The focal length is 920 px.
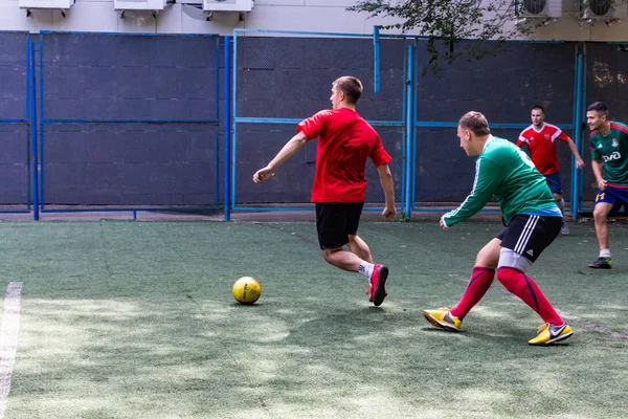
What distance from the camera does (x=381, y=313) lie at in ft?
23.0

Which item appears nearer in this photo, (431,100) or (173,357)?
(173,357)

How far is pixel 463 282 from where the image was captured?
8812mm

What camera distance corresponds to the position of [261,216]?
16531 mm

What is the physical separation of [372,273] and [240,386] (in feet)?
8.43

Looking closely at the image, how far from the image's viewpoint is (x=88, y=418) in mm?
4113

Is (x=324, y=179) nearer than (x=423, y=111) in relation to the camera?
Yes

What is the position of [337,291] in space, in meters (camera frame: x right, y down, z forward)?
(0.21, 0.72, 8.09)

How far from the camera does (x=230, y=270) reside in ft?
30.9

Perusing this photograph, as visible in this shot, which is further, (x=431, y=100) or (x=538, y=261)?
(x=431, y=100)

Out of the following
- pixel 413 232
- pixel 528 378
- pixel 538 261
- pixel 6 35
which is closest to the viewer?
pixel 528 378

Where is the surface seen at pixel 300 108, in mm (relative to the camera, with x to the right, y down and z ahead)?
(-250, -1929, 17547)

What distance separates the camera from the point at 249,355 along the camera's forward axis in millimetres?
5473

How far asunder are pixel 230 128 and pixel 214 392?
11.6 metres

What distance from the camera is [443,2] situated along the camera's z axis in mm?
15859

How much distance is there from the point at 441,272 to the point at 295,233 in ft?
14.3

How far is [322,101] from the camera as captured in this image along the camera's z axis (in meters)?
17.6

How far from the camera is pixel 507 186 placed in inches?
242

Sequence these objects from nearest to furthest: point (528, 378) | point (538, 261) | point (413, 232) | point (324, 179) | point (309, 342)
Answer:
point (528, 378) < point (309, 342) < point (324, 179) < point (538, 261) < point (413, 232)

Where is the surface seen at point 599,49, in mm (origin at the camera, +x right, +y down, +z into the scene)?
(5478, -3065, 17641)

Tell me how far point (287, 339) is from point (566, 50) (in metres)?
13.2

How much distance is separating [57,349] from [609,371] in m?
3.25

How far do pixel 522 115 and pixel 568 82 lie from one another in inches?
42.9
